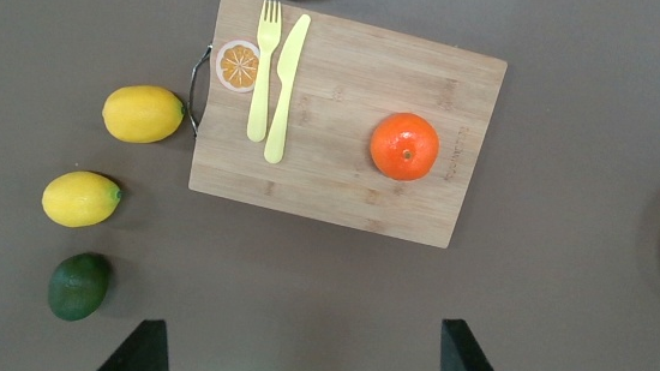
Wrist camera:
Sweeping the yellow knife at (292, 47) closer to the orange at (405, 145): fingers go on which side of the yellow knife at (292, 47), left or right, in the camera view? left
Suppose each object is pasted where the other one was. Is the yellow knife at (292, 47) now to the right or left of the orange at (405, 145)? right
